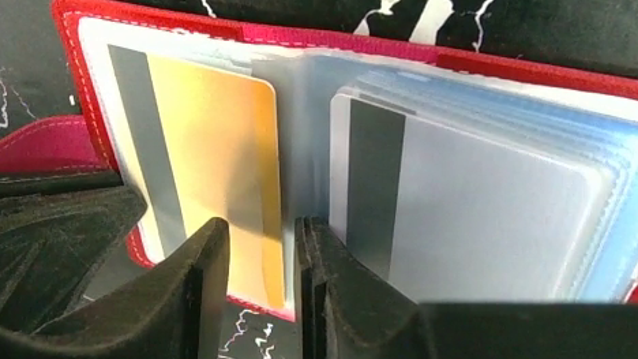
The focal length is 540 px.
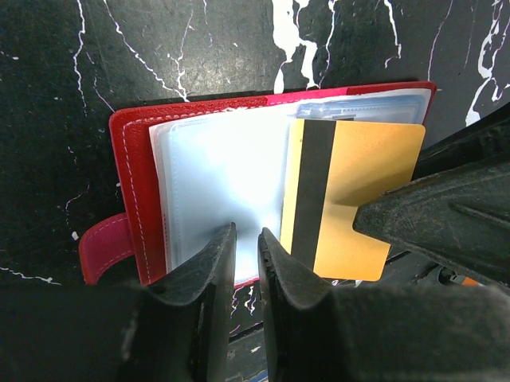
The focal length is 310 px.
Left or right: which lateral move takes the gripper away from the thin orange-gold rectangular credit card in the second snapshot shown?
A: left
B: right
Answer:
A: left
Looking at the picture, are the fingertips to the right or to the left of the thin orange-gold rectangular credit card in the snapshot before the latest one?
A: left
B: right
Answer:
B: right
